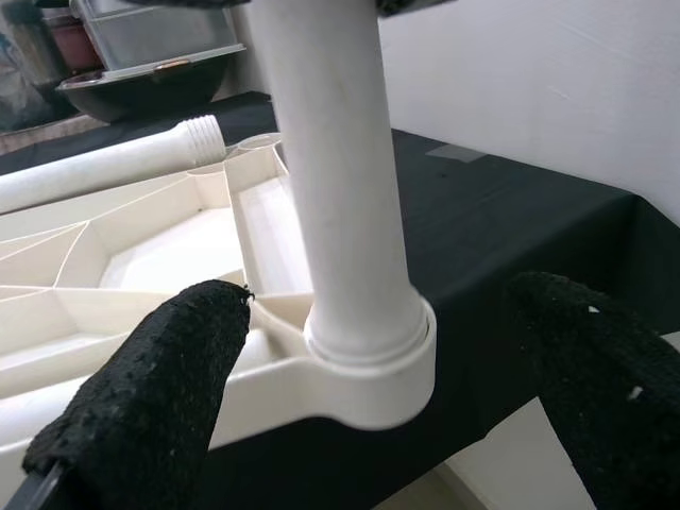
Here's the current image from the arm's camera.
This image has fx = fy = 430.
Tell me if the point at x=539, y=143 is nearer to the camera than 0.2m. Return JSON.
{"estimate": false}
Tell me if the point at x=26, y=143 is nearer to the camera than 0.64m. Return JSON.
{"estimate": false}
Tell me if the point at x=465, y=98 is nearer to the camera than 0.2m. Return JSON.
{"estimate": false}
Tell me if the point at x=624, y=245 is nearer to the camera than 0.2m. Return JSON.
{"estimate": false}
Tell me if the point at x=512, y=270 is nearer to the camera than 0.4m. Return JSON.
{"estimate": true}
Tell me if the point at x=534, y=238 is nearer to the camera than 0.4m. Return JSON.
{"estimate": true}
